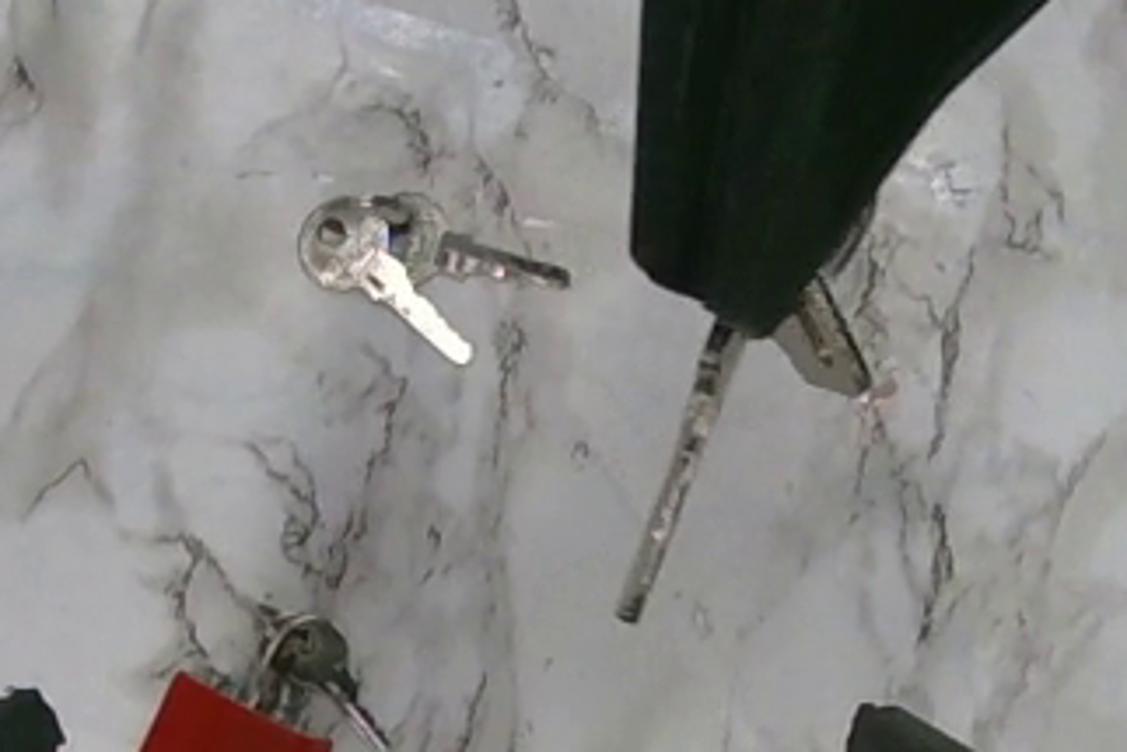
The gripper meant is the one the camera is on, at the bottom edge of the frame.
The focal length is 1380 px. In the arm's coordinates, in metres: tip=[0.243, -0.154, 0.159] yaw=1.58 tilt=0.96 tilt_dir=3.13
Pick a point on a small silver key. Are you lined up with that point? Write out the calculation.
Small silver key: pixel (306, 652)
Going straight down, the gripper lands at: (454, 719)
Gap right in the image: about -0.031 m
Gap up in the image: about 0.014 m
Image right, in the arm's axes = (cos(yaw), sin(yaw)) = (cos(1.58), sin(1.58)) = (-0.009, 1.000)
Image up, in the arm's axes = (-sin(yaw), cos(yaw)) = (-1.000, -0.009)
Move = gap right * image right + gap up * image up = -0.031 * (-0.009, 1.000) + 0.014 * (-1.000, -0.009) = (-0.014, -0.031) m
Goal = tip + move = (0.243, -0.154) + (-0.014, -0.031) = (0.229, -0.185) m
Length of the move = sqrt((-0.014)^2 + (-0.031)^2) = 0.034 m
Lined up (within 0.02 m)? 0.034 >= 0.02, so no
